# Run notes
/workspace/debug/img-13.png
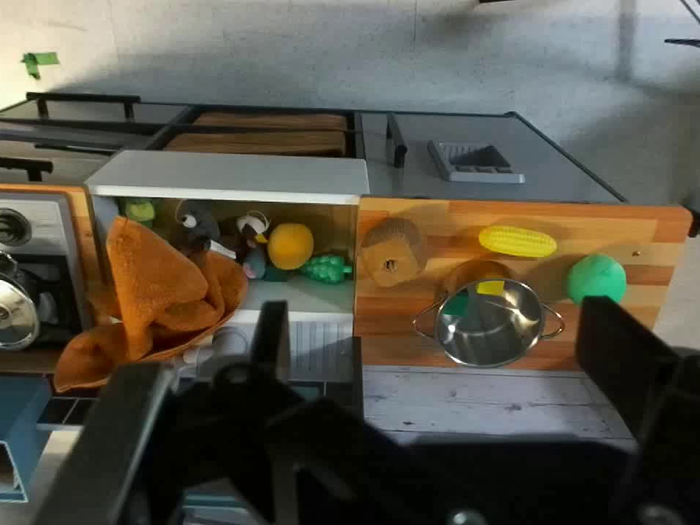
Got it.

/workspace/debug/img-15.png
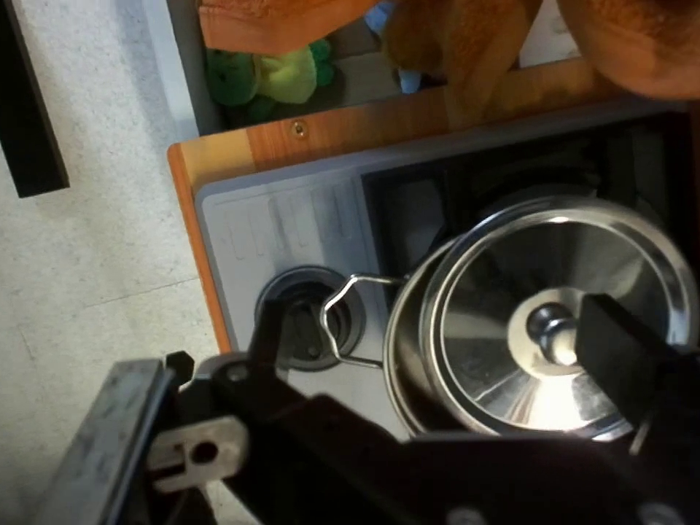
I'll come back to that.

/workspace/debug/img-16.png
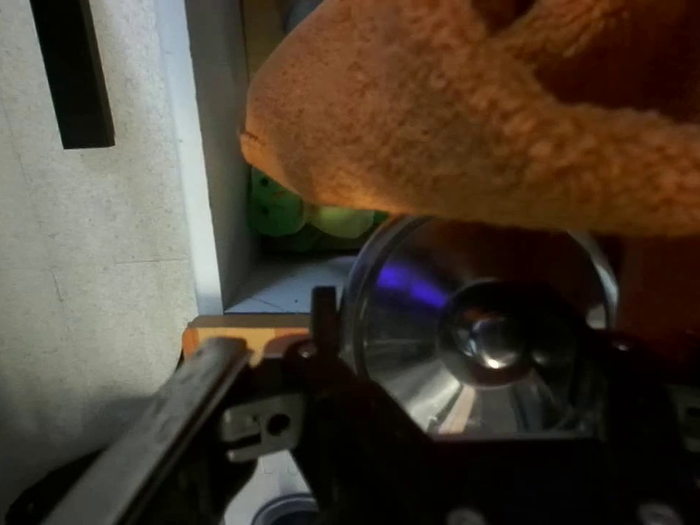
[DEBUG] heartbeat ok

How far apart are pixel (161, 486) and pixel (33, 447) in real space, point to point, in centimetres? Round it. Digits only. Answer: 106
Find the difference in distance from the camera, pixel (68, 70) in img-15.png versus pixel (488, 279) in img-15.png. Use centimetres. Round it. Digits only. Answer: 56
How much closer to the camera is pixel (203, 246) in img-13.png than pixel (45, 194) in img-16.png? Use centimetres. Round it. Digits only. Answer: 11
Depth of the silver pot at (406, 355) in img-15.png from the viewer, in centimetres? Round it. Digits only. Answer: 20
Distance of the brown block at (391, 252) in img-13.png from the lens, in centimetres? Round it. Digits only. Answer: 58
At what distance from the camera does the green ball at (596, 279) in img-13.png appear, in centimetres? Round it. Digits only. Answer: 61
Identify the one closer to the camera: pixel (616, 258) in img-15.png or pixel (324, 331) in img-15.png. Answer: pixel (616, 258) in img-15.png
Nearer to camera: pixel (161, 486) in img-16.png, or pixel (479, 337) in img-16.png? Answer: pixel (161, 486) in img-16.png
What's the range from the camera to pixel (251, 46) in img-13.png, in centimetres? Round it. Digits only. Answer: 100
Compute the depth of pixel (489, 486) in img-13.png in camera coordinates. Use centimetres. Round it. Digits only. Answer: 8
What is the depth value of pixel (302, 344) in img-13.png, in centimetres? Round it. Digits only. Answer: 69
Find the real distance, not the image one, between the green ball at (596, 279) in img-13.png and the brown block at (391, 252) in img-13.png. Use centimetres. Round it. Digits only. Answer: 24
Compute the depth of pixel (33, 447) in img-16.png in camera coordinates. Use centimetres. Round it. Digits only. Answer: 95
